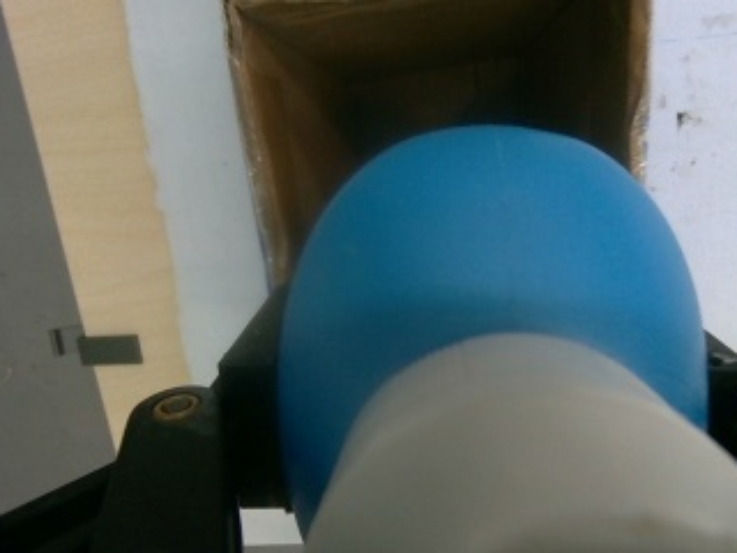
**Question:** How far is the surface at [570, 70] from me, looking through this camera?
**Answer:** 159 mm

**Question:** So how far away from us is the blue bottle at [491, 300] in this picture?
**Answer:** 75 mm

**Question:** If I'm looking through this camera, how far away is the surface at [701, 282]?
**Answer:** 272 mm

